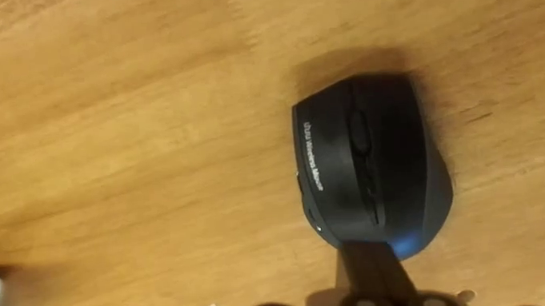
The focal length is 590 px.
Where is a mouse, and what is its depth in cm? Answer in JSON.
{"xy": [371, 170], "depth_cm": 25.3}
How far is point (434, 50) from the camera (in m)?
0.25
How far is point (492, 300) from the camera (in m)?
0.33
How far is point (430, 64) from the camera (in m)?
0.26
